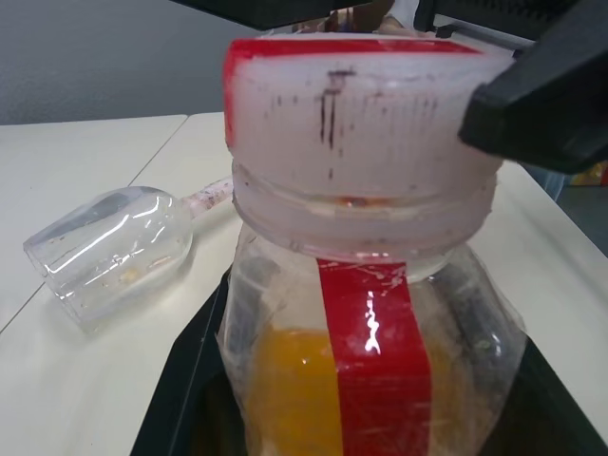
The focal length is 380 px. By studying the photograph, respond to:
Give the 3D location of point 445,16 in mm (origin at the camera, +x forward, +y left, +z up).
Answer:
(110, -41, 64)

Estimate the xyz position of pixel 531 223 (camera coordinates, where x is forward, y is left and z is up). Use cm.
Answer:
(28.4, -17.1, 0.6)

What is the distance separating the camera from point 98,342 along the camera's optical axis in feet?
0.727

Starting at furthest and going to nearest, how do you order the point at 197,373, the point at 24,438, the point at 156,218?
the point at 156,218
the point at 24,438
the point at 197,373

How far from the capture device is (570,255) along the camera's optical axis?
0.251m

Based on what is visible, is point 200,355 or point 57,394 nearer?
point 200,355

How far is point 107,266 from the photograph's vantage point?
217mm

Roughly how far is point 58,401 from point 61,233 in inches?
3.58

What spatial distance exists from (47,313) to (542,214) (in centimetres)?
36.6

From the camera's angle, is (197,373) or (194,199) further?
(194,199)

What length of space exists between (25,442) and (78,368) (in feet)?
0.130

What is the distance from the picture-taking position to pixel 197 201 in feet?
0.883

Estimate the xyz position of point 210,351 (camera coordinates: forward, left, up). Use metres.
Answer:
(0.063, 0.016, -0.020)

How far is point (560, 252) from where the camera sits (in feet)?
0.834

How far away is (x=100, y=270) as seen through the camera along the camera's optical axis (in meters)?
0.215

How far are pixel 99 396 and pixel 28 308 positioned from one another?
10.4cm

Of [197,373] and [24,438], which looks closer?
[197,373]

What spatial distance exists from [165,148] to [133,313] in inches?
11.03

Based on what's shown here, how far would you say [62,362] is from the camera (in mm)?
212

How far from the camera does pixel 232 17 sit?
8.3 cm

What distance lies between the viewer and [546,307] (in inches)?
8.55

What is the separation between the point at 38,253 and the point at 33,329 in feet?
0.202

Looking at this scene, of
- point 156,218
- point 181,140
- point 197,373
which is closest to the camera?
point 197,373
